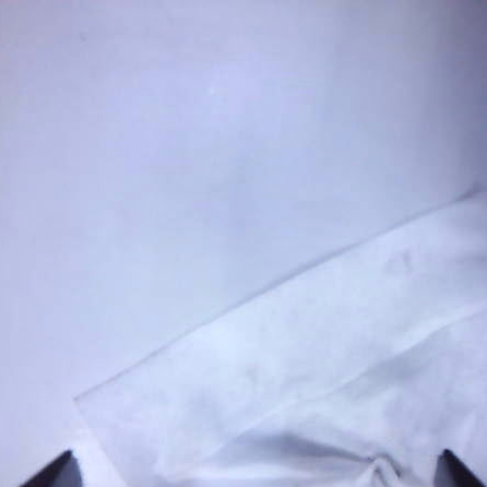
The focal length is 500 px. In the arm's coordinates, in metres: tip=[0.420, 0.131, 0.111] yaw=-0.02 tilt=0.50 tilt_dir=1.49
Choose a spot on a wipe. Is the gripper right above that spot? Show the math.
Wipe: pixel (323, 393)
Spot straight below the gripper: (274, 354)
Error right in the image: about 0.017 m
Error up in the image: about -0.014 m
Image right, in the arm's axes = (cos(yaw), sin(yaw)) = (cos(-0.02), sin(-0.02)) = (1.000, -0.020)
Image up, in the arm's axes = (-sin(yaw), cos(yaw)) = (0.020, 1.000)
Move = error right * image right + error up * image up = 0.017 * (1.000, -0.020) + (-0.014) * (0.020, 1.000) = (0.017, -0.014) m
Target = tip + move = (0.420, 0.131) + (0.017, -0.014) = (0.437, 0.117) m
Distance to move = sqrt(0.017^2 + (-0.014)^2) = 0.022 m
Lined up (within 0.02 m)? 0.022 >= 0.02, so no
